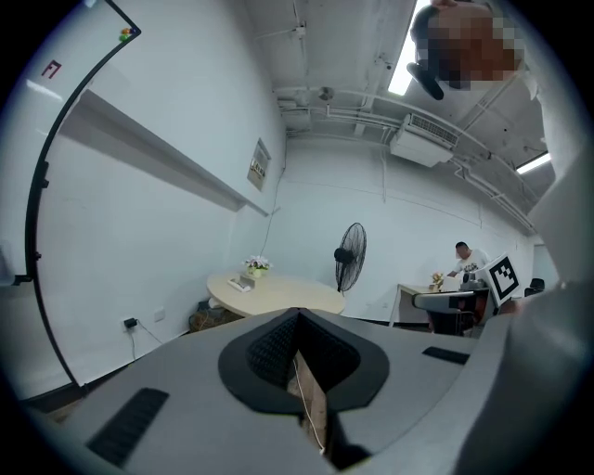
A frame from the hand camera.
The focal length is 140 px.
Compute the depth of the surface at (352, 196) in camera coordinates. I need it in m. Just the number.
2.16
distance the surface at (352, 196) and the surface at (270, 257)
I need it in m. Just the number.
1.67
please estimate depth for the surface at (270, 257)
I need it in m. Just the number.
2.24
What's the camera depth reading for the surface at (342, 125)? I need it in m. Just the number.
2.08
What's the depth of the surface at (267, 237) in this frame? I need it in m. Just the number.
2.27
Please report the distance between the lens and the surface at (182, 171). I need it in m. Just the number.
0.77
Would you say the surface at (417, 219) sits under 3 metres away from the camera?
yes
